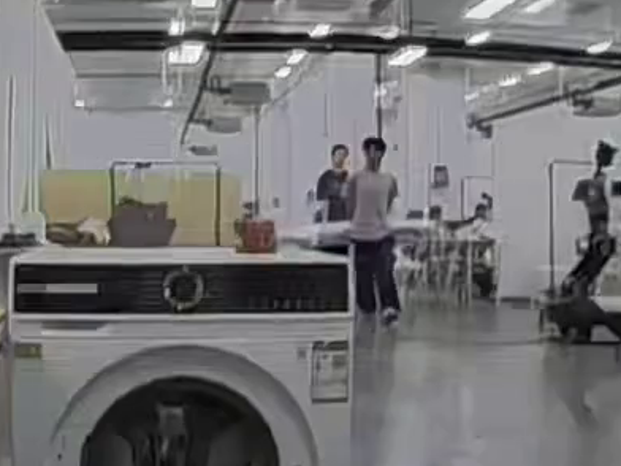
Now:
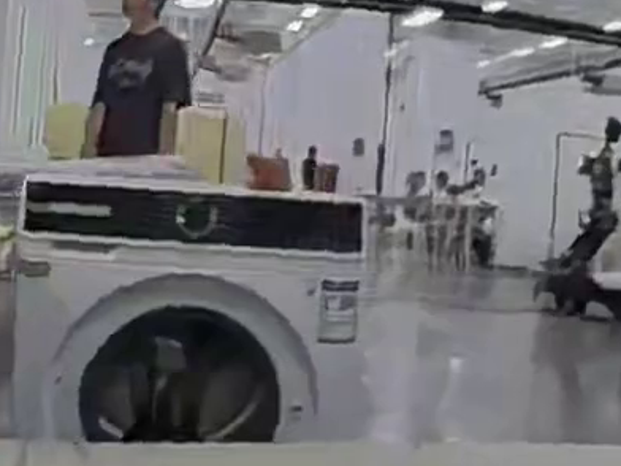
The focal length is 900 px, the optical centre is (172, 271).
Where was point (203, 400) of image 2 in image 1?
[206, 464]
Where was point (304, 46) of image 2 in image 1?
[293, 93]
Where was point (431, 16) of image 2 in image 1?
[416, 54]
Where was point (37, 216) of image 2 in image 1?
[27, 297]
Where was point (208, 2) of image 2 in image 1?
[195, 56]
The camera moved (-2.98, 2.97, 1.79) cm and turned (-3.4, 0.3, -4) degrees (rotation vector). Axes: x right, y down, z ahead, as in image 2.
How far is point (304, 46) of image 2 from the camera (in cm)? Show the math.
In image 1: (293, 93)
Lens distortion: small
Corrected for the turn = (293, 93) rotated by (3.4, -0.3, 4) degrees = (304, 46)
Shift in x = 304 - 304 = 0 px, too small to triangulate
Depth ≈ 772.6 cm
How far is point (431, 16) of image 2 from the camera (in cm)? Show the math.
In image 1: (416, 54)
Lens distortion: too large to triangulate
Depth ≈ 751.6 cm
